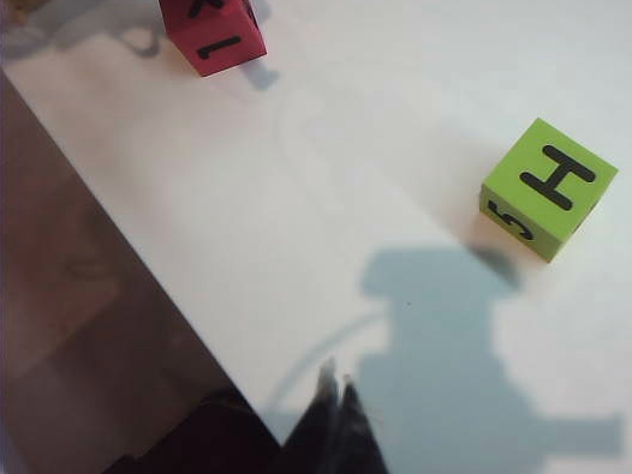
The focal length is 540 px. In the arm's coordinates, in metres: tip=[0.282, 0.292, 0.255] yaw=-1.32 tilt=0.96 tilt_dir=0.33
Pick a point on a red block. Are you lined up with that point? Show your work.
Red block: pixel (210, 24)
Where the gripper would land if lowered straight down: (420, 413)
Offset right in the image ~ -0.132 m
Offset up in the image ~ 0.230 m
Image right, in the arm's axes = (cos(yaw), sin(yaw)) = (cos(-1.32), sin(-1.32)) = (0.248, -0.969)
Image up, in the arm's axes = (-sin(yaw), cos(yaw)) = (0.969, 0.248)
Move = offset right * image right + offset up * image up = -0.132 * (0.248, -0.969) + 0.230 * (0.969, 0.248) = (0.190, 0.185) m
Goal = tip + move = (0.282, 0.292) + (0.190, 0.185) = (0.472, 0.477) m
Length of the move = sqrt(0.190**2 + 0.185**2) = 0.265 m
Lined up (within 0.02 m)? 0.265 >= 0.02, so no
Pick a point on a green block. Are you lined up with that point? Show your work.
Green block: pixel (547, 183)
Where the gripper would land if lowered straight down: (420, 413)
Offset right in the image ~ 0.070 m
Offset up in the image ~ 0.113 m
Image right, in the arm's axes = (cos(yaw), sin(yaw)) = (cos(-1.32), sin(-1.32)) = (0.248, -0.969)
Image up, in the arm's axes = (-sin(yaw), cos(yaw)) = (0.969, 0.248)
Move = offset right * image right + offset up * image up = 0.070 * (0.248, -0.969) + 0.113 * (0.969, 0.248) = (0.127, -0.040) m
Goal = tip + move = (0.282, 0.292) + (0.127, -0.040) = (0.409, 0.252) m
Length of the move = sqrt(0.127**2 + (-0.040)**2) = 0.133 m
Lined up (within 0.02 m)? 0.133 >= 0.02, so no
